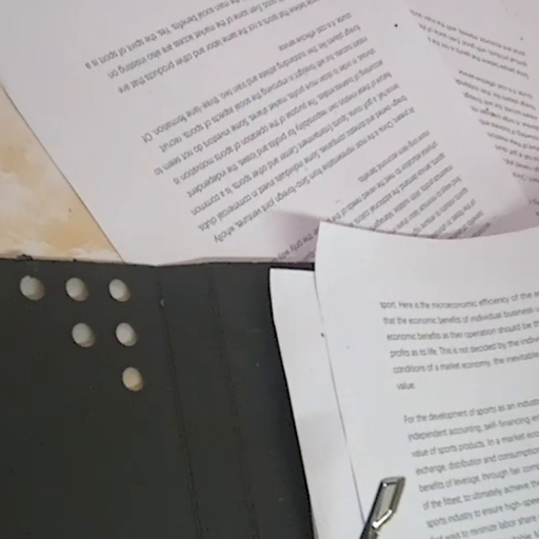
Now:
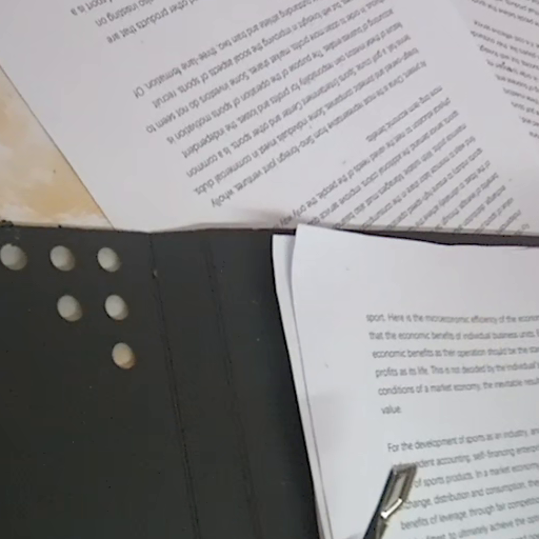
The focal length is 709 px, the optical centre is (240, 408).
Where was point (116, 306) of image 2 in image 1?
[126, 334]
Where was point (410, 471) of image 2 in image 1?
[400, 478]
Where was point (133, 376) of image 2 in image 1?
[141, 398]
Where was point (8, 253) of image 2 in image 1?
[28, 284]
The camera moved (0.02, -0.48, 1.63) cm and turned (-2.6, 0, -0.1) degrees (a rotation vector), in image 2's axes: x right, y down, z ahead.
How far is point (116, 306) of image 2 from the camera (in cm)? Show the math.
Same point in image 1: (126, 334)
Lens distortion: small, but non-square pixels can throw off triangulation
Depth by eye: about 22.2 cm
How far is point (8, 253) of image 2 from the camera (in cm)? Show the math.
Same point in image 1: (28, 284)
Lens distortion: small, but non-square pixels can throw off triangulation
Depth by eye: about 21.0 cm
